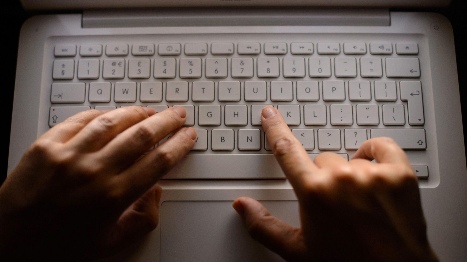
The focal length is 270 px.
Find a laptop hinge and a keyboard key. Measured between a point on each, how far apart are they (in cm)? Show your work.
Laptop hinge: pixel (234, 17), depth ≈ 21.2 cm
Keyboard key: pixel (403, 137), depth ≈ 19.6 cm
Difference in the image plane ≈ 15.3 cm
Depth difference = 21.2 - 19.6 = 1.6 cm
Straight-line distance = √(difference in the image plane² + depth difference²) = √(15.3² + 1.6²) = 15.4 cm
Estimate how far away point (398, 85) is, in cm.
20.2
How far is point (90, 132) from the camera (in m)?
0.16
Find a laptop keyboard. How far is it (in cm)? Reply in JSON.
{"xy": [253, 84], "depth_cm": 20.1}
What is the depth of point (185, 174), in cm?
19.2
